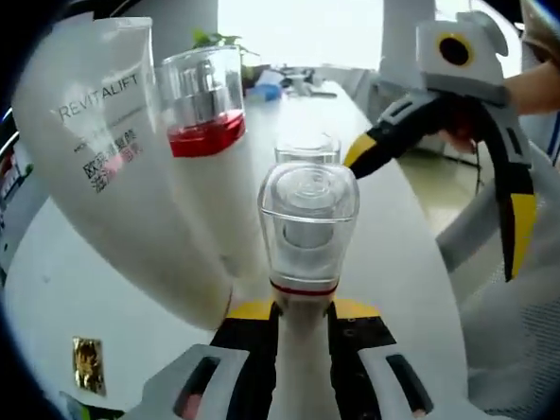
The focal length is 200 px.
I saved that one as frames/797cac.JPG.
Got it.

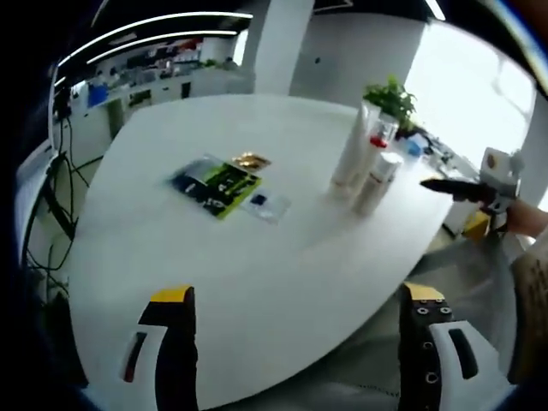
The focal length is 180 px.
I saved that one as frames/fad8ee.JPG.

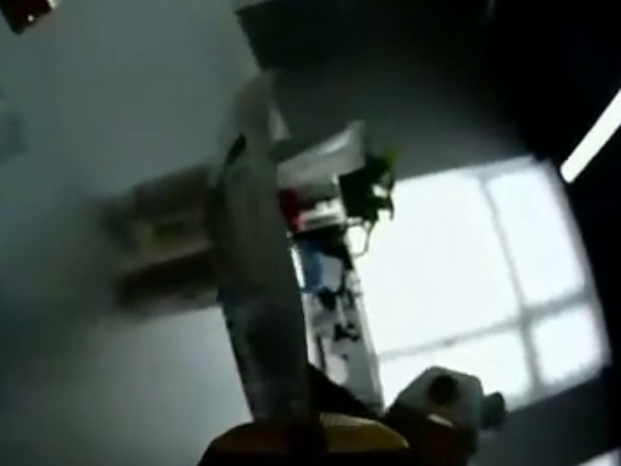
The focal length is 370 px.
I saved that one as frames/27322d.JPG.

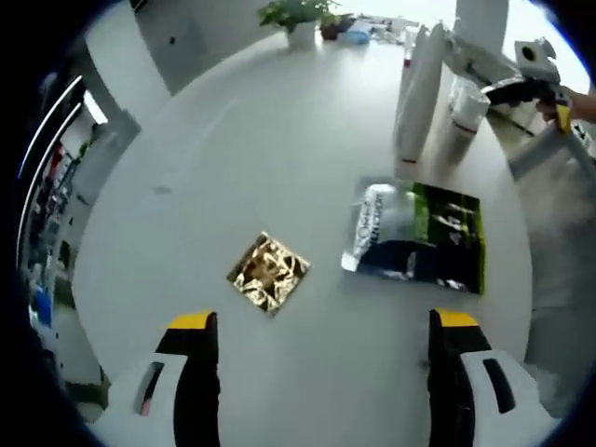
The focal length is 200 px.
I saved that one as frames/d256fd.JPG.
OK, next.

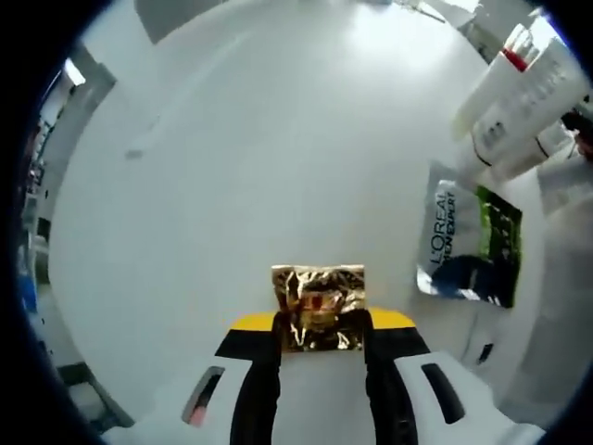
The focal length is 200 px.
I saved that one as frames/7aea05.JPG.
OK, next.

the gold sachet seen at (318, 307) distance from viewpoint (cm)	12
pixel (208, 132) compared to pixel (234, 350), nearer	pixel (234, 350)
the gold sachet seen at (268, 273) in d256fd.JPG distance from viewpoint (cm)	19
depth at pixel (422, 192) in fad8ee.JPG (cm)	49
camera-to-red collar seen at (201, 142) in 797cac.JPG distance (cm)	8
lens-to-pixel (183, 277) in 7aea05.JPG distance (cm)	13
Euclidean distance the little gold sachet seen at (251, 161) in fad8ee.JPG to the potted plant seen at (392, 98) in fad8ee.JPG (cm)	95
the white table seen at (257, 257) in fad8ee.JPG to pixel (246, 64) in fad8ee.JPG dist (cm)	297
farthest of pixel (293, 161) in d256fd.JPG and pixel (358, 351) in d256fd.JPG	pixel (293, 161) in d256fd.JPG
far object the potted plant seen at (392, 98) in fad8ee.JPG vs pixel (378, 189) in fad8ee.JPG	potted plant seen at (392, 98) in fad8ee.JPG
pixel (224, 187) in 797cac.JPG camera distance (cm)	9
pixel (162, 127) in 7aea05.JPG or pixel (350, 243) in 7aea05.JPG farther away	pixel (162, 127) in 7aea05.JPG
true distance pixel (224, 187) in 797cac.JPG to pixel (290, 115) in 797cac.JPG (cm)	50
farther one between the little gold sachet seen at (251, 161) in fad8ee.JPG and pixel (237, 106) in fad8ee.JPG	pixel (237, 106) in fad8ee.JPG
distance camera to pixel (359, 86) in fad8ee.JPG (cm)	210
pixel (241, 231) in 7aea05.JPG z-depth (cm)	14
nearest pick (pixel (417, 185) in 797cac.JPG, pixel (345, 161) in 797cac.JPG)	pixel (345, 161) in 797cac.JPG
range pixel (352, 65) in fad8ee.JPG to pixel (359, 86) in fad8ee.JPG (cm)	38
